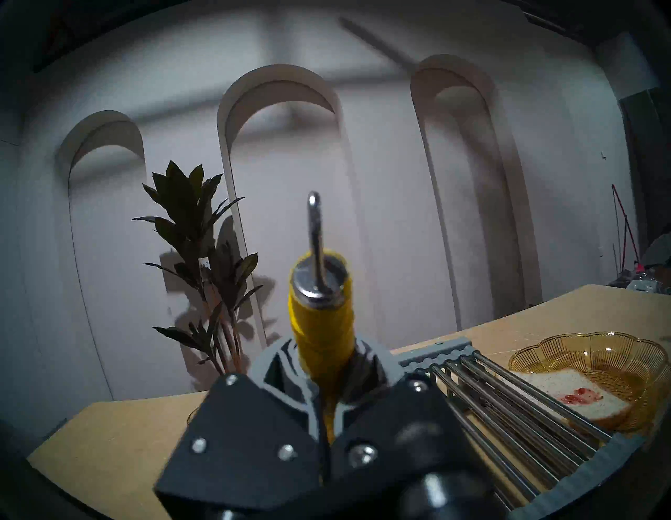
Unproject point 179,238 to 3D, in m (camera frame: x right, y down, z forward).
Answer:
(-0.780, -0.102, 1.268)

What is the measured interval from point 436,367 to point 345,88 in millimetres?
1803

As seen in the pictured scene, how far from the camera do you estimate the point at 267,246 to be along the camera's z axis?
1.74 m

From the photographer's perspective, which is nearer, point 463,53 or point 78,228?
point 78,228

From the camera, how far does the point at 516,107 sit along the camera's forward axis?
172.6 cm

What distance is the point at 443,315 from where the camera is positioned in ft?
5.54

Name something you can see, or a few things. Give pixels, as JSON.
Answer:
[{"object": "silver blade", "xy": [316, 233]}]

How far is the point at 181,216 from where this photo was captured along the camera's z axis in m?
1.22

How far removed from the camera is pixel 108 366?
1.60 meters

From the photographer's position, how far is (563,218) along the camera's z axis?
1.78 m

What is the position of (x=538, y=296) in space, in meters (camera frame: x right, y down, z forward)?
(1.641, 0.298, 1.804)

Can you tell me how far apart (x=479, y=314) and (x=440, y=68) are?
1989mm

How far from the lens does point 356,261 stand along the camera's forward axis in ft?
5.89

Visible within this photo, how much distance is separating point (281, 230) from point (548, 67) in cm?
285.6

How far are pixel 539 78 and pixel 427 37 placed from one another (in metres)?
1.13

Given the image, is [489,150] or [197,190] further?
[489,150]

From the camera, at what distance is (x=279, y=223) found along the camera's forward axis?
1.74 meters
